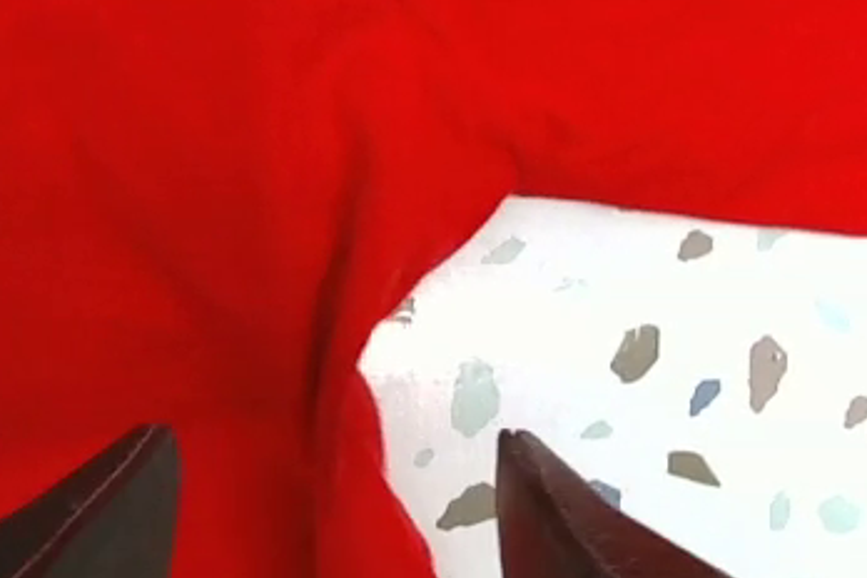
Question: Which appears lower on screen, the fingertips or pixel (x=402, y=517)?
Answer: pixel (x=402, y=517)

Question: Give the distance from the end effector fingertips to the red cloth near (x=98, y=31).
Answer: about 10.8 cm

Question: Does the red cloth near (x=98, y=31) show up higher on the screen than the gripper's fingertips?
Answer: yes

